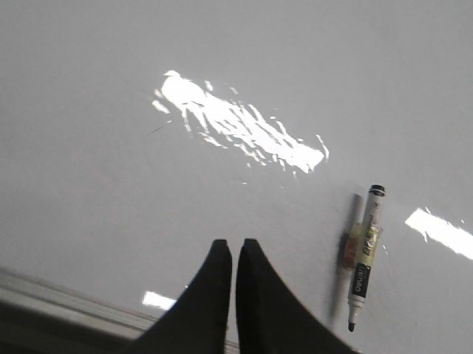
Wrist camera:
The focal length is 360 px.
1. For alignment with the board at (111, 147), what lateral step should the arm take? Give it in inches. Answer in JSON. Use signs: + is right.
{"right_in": -3.5}
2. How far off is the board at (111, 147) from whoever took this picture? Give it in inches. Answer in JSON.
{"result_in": 10.6}
